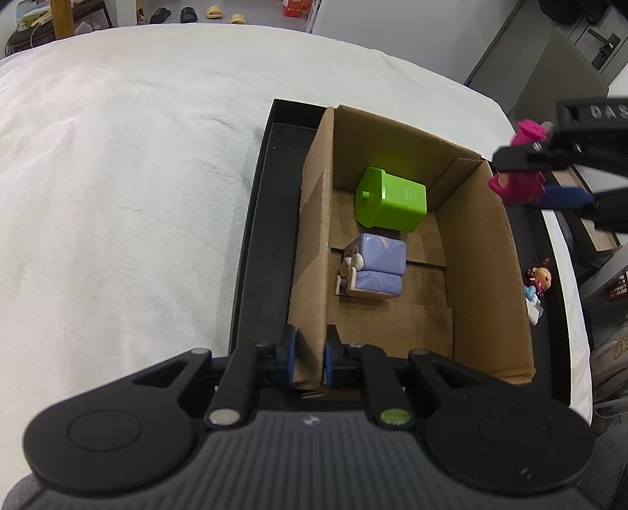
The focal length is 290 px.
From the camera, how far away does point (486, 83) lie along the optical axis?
117.6 cm

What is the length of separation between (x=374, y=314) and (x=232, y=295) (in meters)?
0.115

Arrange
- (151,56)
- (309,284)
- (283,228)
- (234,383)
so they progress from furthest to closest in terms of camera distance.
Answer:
1. (151,56)
2. (283,228)
3. (309,284)
4. (234,383)

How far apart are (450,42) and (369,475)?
6.049ft

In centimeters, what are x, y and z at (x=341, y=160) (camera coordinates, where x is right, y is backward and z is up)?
(2.6, -24.2, 8.9)

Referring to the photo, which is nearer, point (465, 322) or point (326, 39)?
point (465, 322)

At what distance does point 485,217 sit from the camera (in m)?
0.219

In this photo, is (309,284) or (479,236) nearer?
(309,284)

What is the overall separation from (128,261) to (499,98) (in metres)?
1.656

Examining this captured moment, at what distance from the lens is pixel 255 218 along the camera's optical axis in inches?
10.19

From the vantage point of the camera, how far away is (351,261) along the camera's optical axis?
0.218 metres

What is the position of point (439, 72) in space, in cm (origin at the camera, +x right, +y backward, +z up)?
(75.9, -133.9, 113.2)

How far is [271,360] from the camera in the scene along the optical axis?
0.328ft

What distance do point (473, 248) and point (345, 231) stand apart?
0.117 m

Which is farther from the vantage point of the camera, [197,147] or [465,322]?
[197,147]

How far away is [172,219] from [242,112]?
176 mm

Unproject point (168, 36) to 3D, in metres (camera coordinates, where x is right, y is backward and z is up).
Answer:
(-0.283, -0.396, 0.452)

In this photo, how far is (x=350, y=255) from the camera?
8.85 inches

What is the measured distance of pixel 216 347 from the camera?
20.8 centimetres

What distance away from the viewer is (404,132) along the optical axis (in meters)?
0.214

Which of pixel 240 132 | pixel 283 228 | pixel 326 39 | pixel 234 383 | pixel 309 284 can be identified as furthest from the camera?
pixel 326 39

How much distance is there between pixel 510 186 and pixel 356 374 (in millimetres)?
170

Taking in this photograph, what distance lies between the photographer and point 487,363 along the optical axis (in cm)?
19.1
